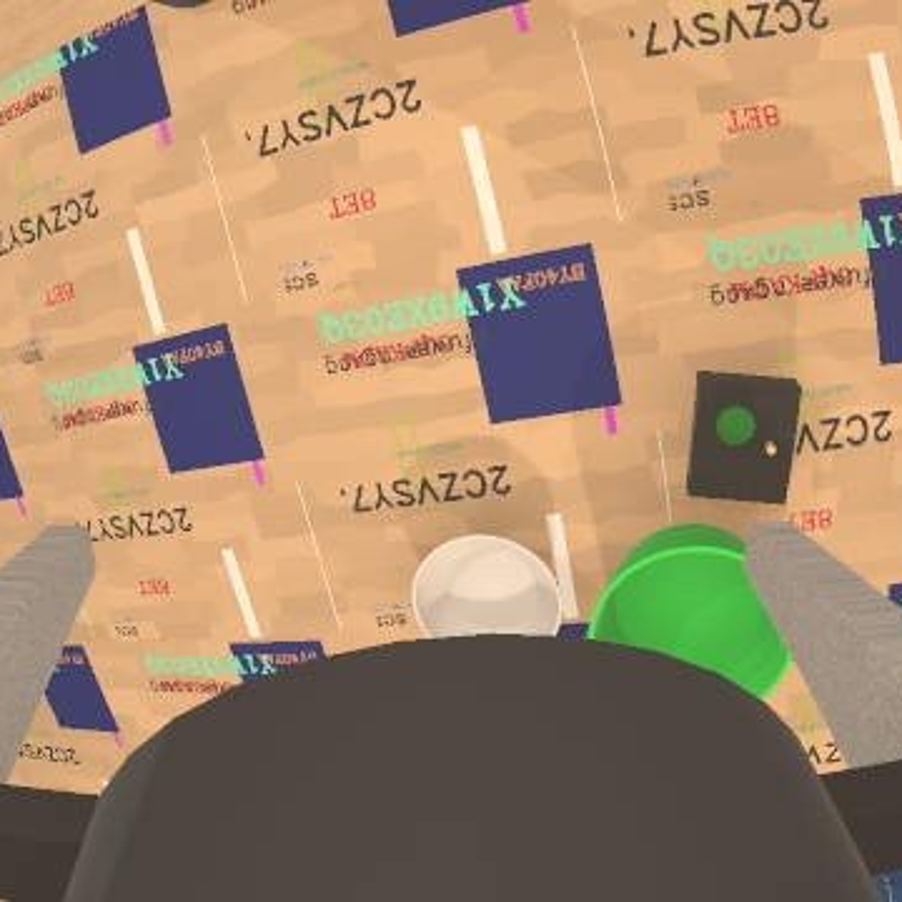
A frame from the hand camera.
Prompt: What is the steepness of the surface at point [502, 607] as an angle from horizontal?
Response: Around 0 deg.

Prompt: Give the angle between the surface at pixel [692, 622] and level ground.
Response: Around 0 deg.

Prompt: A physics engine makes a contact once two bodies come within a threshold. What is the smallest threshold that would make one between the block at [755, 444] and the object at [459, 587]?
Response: Around 9.5 cm.

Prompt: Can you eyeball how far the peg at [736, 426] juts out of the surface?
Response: Around 0.6 cm.

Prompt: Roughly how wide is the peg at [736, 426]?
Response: Around 2.2 cm.

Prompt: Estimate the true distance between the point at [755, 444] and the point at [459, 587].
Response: Around 21.2 cm.

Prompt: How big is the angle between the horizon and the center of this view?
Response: Around 67 deg.

